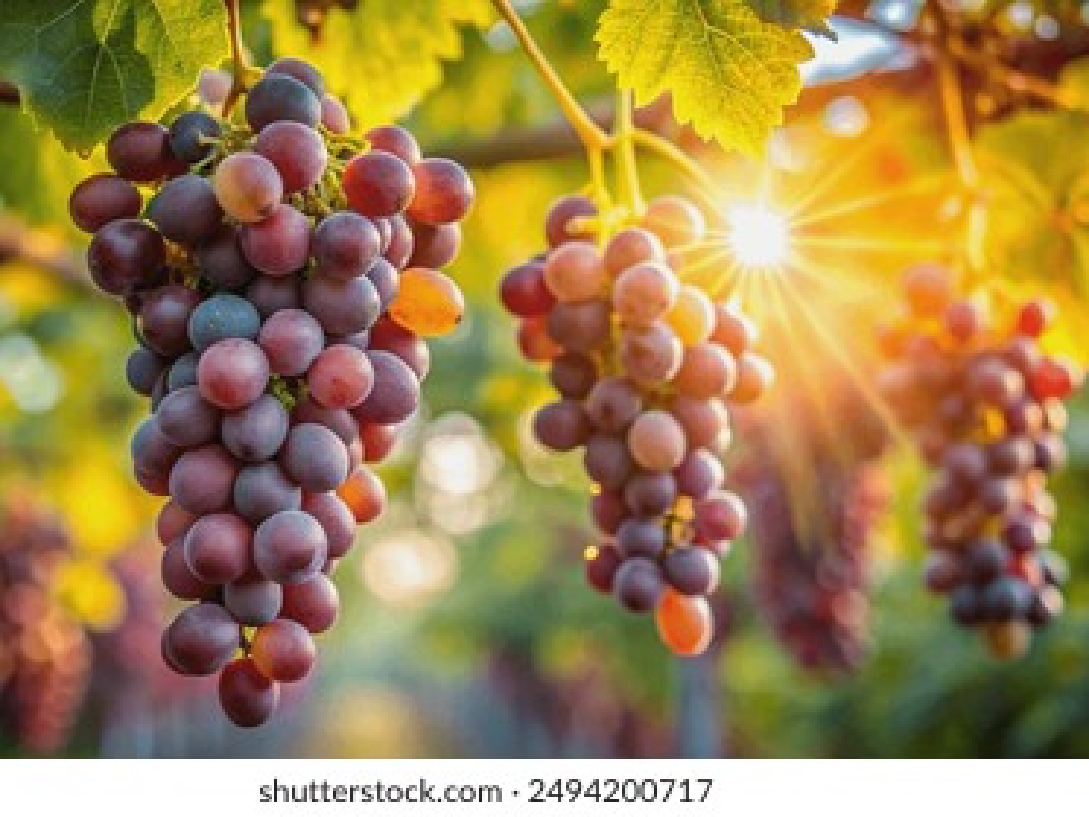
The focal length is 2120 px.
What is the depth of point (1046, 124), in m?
0.914
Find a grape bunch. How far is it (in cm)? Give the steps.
Pixel: (270, 351)
Edges: (246, 725), (287, 59)
Size in pixels = sqrt((287 - 246)**2 + (725 - 59)**2) = 667 px
True size ~ 18.3 cm
Distance from the camera = focal length * true size / size in pixels = 2120 * 18.3 / 667 = 58.2 cm
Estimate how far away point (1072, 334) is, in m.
0.917
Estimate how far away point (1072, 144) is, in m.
0.907
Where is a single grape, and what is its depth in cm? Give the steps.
Pixel: (202, 640)
Edges: (170, 657), (232, 617)
Size in pixels = sqrt((232 - 170)**2 + (657 - 617)**2) = 74 px
True size ~ 2.0 cm
Distance from the camera = focal length * true size / size in pixels = 2120 * 2.0 / 74 = 57.3 cm
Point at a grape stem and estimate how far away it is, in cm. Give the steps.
Pixel: (626, 156)
Edges: (620, 91), (635, 211)
Size in pixels = sqrt((635 - 620)**2 + (211 - 91)**2) = 121 px
True size ~ 4.0 cm
Distance from the camera = focal length * true size / size in pixels = 2120 * 4.0 / 121 = 70.1 cm
